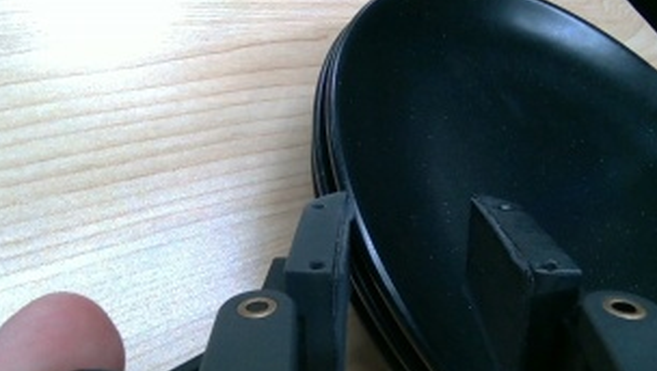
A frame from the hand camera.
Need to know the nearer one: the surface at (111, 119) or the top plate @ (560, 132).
the surface at (111, 119)
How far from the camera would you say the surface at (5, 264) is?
12.5 centimetres
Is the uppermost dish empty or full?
The uppermost dish looks empty.
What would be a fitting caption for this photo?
A gripper reaches over the rim of a stack of black plates on a light wooden surface.
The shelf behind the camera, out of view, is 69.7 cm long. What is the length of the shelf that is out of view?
The shelf is 69.7 cm long.
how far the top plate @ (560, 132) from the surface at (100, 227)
18.9 centimetres
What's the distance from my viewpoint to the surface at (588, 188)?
20.0 centimetres
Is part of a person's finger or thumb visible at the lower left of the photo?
Yes, a fingertip or thumb tip shows at the lower left.
